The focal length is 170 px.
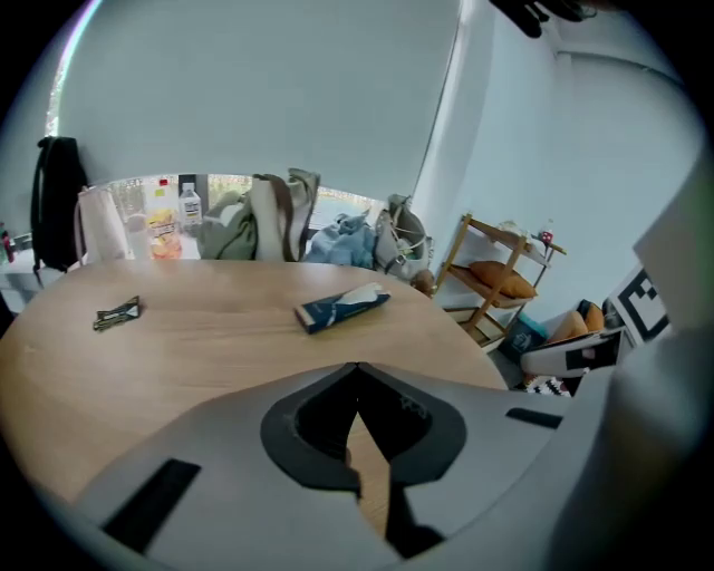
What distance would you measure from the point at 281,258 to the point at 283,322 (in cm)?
25.6

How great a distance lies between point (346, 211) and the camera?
64.3cm

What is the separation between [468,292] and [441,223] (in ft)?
2.010

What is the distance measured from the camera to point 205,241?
32.3 centimetres

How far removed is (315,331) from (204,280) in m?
0.228

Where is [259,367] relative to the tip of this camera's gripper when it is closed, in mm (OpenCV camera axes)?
(-112, 39, 50)

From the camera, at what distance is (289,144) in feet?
1.404

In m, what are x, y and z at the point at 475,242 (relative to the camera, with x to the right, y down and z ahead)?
(0.621, -0.210, 0.745)

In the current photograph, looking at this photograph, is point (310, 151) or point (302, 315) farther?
point (310, 151)

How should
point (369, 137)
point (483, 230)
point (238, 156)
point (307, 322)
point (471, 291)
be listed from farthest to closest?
1. point (471, 291)
2. point (483, 230)
3. point (369, 137)
4. point (238, 156)
5. point (307, 322)

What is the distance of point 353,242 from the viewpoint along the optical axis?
1.568 feet

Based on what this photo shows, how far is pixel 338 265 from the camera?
415mm

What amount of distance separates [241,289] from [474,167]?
0.816 metres

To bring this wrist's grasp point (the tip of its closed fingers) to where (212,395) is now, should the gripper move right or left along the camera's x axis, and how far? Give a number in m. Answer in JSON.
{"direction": "left", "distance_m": 0.145}

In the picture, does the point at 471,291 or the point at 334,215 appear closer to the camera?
the point at 334,215

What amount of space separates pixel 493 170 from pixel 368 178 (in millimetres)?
549

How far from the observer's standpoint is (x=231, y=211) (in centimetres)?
33.6

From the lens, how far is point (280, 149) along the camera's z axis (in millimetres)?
428

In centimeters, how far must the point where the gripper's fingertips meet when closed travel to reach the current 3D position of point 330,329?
13.3

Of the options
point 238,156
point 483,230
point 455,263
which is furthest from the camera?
point 455,263

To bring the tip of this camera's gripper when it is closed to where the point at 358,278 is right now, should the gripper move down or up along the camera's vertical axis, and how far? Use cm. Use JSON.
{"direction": "up", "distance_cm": 6.5}

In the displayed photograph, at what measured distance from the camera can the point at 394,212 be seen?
622 mm

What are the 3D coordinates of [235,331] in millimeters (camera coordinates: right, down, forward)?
(-152, 62, 186)

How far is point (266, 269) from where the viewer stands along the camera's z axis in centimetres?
32.5

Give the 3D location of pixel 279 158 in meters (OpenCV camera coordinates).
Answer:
(-0.240, -0.400, 0.442)

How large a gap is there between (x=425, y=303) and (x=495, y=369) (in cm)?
19.4

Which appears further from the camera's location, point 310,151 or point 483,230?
point 483,230
